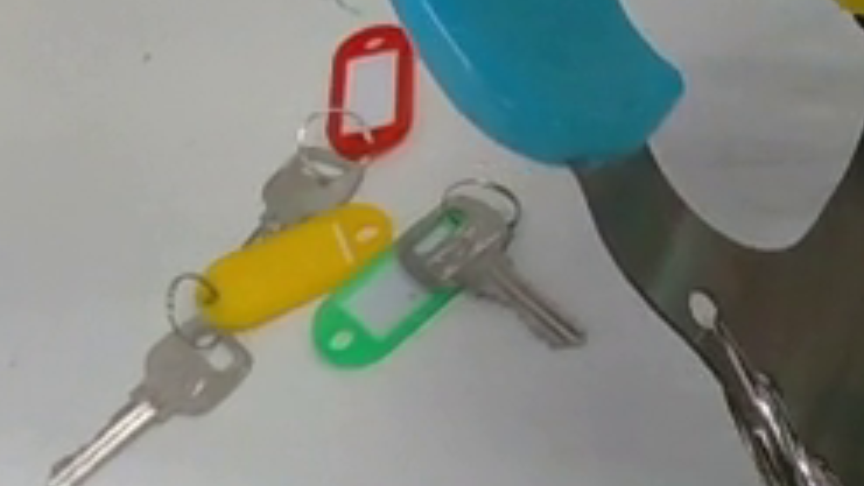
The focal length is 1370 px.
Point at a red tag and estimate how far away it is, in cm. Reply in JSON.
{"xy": [372, 68], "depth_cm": 35.5}
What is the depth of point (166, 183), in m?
0.350
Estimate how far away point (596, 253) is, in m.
0.304
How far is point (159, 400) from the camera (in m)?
0.306
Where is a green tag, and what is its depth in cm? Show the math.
Location: (383, 309)
Edge pixels: (324, 355), (413, 281)
Apparent size = √((413 - 324)² + (355 - 281)²) = 116 px
Actual size ≈ 2.6 cm
Distance = focal length × actual size / apparent size = 1370 × 2.6 / 116 = 30.7 cm
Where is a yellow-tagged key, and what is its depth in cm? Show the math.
Location: (302, 260)
Edge pixels: (200, 311), (390, 223)
Apparent size = √((390 - 200)² + (311 - 223)²) = 209 px
Actual size ≈ 4.8 cm
Distance = focal length × actual size / apparent size = 1370 × 4.8 / 209 = 31.5 cm
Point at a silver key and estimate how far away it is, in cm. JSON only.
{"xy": [187, 379], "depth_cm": 30.8}
